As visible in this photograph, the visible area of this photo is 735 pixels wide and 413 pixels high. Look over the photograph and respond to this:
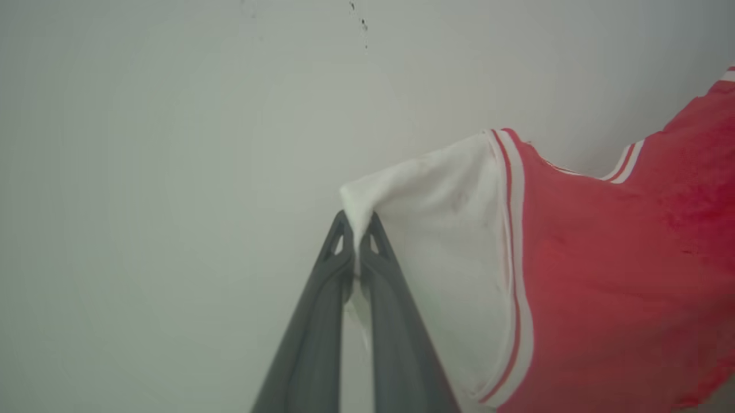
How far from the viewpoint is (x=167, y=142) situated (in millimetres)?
261

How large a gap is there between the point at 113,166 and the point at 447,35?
1.187 ft

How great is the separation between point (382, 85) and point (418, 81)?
4.3cm

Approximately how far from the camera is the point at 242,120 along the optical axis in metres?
0.272

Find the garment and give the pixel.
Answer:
(602, 276)

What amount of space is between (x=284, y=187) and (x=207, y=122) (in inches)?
3.74

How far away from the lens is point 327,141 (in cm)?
29.5

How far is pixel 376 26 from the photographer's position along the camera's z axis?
28.8cm

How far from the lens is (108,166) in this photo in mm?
251

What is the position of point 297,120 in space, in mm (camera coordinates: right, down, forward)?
(-71, -79, 284)

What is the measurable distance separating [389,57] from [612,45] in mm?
282

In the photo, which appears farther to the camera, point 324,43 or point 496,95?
point 496,95

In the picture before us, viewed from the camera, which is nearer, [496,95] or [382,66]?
[382,66]

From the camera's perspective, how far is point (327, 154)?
298mm

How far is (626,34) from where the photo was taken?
1.067 ft

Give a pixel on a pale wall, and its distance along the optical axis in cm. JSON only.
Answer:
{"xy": [173, 144], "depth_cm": 26.2}

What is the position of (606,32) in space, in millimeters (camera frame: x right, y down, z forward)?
(289, -201, 324)

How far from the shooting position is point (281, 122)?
281 millimetres
